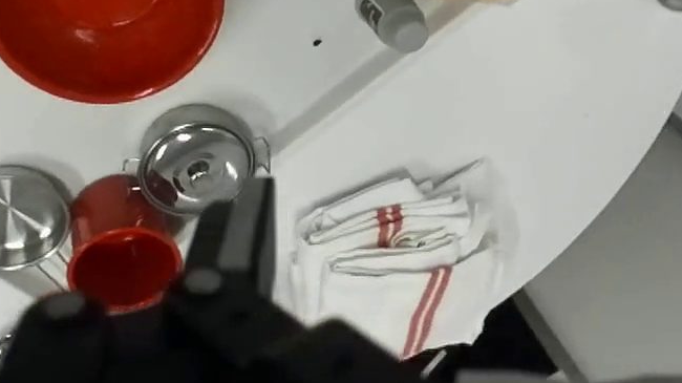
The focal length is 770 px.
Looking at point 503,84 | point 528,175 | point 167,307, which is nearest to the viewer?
point 167,307

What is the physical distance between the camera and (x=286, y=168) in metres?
0.723

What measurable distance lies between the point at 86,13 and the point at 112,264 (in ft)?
0.732

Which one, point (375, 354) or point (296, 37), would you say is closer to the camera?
point (375, 354)

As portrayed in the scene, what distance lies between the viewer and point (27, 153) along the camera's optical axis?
0.633 meters

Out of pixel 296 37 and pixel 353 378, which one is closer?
pixel 353 378

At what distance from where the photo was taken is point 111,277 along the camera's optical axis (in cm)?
66.6

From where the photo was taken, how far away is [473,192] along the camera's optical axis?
0.820 metres

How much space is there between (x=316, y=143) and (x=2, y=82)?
0.272 metres

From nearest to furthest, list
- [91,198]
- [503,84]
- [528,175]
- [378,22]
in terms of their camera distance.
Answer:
[378,22] → [91,198] → [503,84] → [528,175]

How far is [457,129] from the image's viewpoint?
0.760m

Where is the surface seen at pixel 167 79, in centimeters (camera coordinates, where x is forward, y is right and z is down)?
(56.4, -12.9, -8.3)

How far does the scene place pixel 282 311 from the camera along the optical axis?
0.366 ft

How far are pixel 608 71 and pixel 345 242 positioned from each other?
31.8 cm

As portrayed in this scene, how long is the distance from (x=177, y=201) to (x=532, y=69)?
1.178 feet

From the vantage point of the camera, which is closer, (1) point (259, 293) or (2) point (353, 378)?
(2) point (353, 378)

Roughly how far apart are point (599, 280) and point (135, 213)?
100.0cm

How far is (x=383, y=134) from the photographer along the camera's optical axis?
73.3cm

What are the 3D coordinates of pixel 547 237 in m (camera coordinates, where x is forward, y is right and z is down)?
(0.909, 0.241, 0.053)

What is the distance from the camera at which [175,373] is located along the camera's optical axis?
117 millimetres

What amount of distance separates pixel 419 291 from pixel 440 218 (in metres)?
0.099

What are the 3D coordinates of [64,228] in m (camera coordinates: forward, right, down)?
(0.666, -0.238, 0.031)

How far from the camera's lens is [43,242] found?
0.661 meters
